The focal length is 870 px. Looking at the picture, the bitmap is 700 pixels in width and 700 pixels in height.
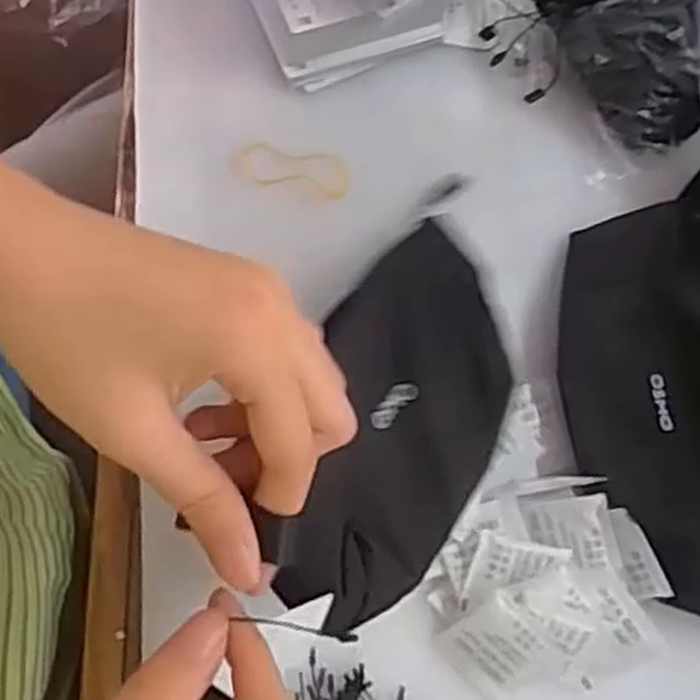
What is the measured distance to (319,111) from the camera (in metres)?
0.442

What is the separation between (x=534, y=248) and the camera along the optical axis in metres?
0.449

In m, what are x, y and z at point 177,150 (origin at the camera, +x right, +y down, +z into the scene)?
(-0.090, -0.104, 0.436)

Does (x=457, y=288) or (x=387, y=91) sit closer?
(x=457, y=288)

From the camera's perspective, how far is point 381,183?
1.436ft

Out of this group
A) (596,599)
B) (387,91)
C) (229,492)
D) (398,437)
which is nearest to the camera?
(229,492)

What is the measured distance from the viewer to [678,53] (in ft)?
1.403

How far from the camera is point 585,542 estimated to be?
0.404 m

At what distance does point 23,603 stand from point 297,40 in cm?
29.0

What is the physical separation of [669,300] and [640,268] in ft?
0.065

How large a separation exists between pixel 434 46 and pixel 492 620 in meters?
0.283

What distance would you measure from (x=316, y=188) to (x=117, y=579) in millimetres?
206

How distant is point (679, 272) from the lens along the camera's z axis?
441 mm

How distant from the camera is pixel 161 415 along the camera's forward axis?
0.236 meters

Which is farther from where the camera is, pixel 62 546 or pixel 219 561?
pixel 62 546

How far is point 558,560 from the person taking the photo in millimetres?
399

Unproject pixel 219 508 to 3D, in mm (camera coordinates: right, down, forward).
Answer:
(-38, 44, 253)

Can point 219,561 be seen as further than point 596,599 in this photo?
No

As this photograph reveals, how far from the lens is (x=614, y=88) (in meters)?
0.441

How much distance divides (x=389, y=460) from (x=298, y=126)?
0.182 m

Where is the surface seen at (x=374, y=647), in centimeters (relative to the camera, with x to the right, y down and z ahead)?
(0.8, 12.6, 40.1)

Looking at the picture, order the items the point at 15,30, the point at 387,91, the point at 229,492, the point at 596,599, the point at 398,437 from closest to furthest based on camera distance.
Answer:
the point at 229,492
the point at 398,437
the point at 596,599
the point at 387,91
the point at 15,30

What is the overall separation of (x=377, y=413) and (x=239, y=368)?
13.6cm
